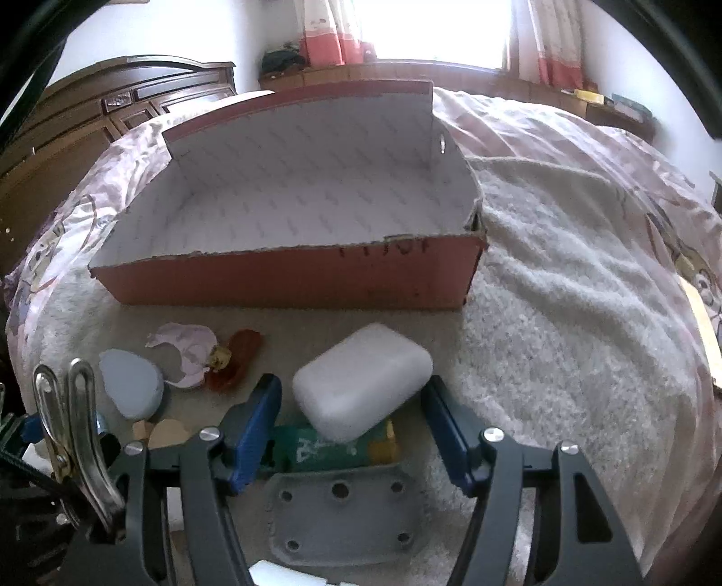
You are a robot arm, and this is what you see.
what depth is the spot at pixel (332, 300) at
Maybe 14.5 cm.

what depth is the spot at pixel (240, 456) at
Maybe 6.8 cm.

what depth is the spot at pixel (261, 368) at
Maybe 13.7 cm.

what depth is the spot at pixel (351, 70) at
Maybe 157.8 cm.

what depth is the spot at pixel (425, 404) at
Maybe 10.5 cm.

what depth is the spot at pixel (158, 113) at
Maybe 79.7 cm.

